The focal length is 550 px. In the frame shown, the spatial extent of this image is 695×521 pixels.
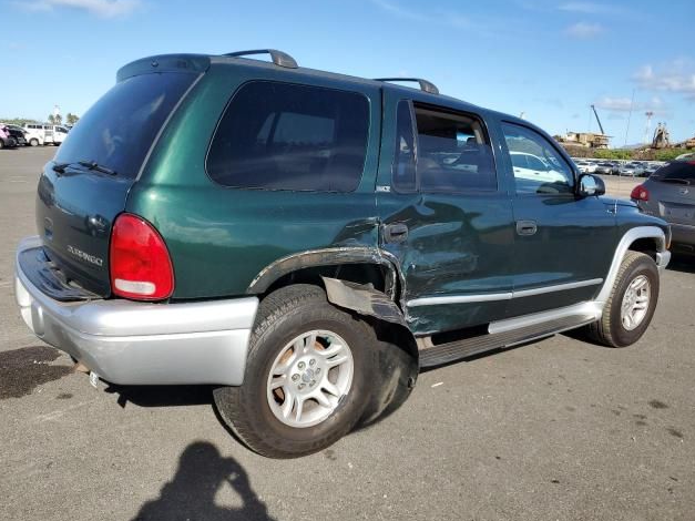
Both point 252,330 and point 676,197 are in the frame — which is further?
point 676,197

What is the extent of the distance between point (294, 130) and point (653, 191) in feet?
23.5

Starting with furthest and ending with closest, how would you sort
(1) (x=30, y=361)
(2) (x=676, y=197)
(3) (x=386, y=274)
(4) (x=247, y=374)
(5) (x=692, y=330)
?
1. (2) (x=676, y=197)
2. (5) (x=692, y=330)
3. (1) (x=30, y=361)
4. (3) (x=386, y=274)
5. (4) (x=247, y=374)

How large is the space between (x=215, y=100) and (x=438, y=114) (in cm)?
152

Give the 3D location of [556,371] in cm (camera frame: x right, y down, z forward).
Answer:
(157, 83, 414)

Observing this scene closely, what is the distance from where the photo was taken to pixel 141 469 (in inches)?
104

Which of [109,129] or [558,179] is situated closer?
[109,129]

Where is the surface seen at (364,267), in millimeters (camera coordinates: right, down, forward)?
(92, 40, 3055)

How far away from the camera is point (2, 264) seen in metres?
6.25

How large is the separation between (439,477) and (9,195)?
1266cm

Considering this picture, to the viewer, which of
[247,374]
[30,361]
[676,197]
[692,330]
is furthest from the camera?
[676,197]

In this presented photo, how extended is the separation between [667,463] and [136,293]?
2847mm

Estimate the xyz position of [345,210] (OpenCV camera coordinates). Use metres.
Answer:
(-0.01, -0.26, 2.82)

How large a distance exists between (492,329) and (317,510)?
72.6 inches

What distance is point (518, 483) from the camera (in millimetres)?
2700

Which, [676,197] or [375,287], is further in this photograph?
[676,197]

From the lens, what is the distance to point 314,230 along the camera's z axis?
2.69m

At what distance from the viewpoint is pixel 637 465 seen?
9.63ft

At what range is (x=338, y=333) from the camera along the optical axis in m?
2.82

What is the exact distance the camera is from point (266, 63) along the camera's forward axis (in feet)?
9.21

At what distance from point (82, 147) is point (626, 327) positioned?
441 centimetres

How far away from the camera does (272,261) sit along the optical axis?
2573 mm

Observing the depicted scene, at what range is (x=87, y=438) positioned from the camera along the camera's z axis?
2887mm
